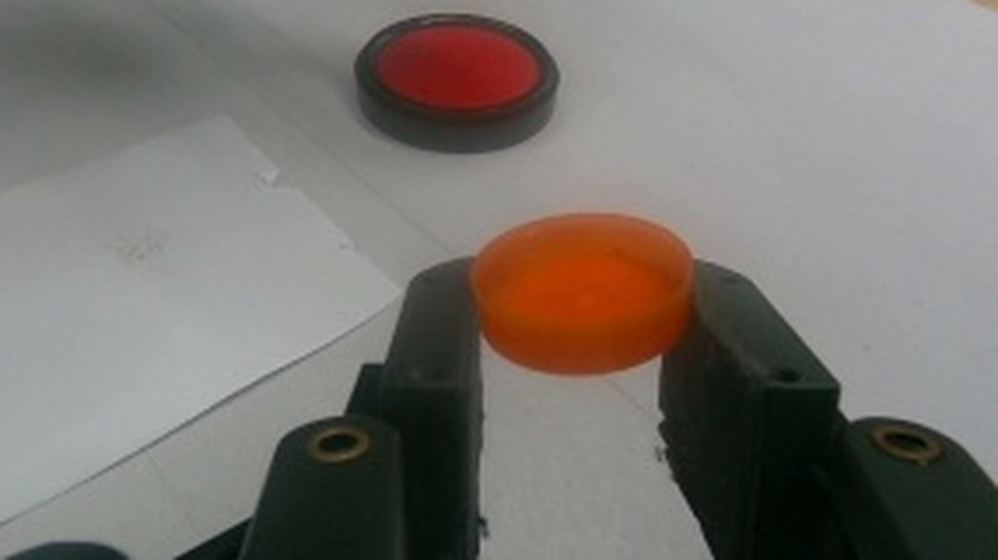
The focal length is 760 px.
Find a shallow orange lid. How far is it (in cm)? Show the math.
Location: (583, 292)
Edge pixels: (474, 294), (691, 294)
Span in the image = 691 − 474 = 217 px
True span ≈ 2.7 cm
Depth = focal length × true span / span in the image = 760 × 2.7 / 217 = 9.5 cm
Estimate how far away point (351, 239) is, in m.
0.21
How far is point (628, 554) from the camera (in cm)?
15.5
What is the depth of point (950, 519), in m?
0.06
